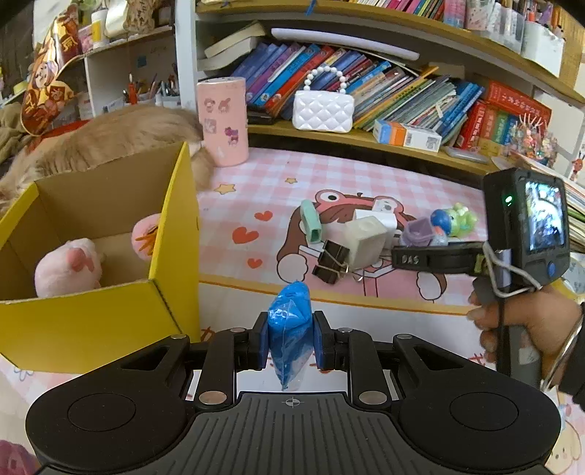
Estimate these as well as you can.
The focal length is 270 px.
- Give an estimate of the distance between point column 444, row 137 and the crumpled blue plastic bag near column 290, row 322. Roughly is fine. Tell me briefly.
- Straight line: 61 centimeters.
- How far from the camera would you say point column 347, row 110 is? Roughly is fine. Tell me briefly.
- 49 centimeters or so.
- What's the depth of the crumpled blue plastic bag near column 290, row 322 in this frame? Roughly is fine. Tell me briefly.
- 12 centimeters or so.
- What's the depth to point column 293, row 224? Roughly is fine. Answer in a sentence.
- That's 36 centimeters.
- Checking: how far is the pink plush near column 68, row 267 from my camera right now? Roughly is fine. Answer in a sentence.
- That's 19 centimeters.
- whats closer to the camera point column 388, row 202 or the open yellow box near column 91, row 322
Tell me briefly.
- The open yellow box near column 91, row 322, I think.
